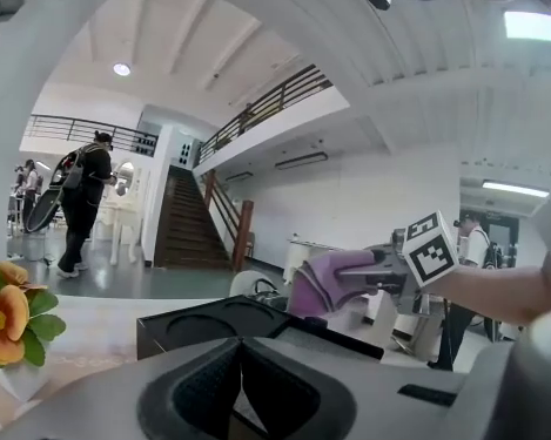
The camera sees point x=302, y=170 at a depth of 3.85 m.
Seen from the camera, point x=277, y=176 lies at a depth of 4.31 m.
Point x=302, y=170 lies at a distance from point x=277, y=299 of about 3.43 m.
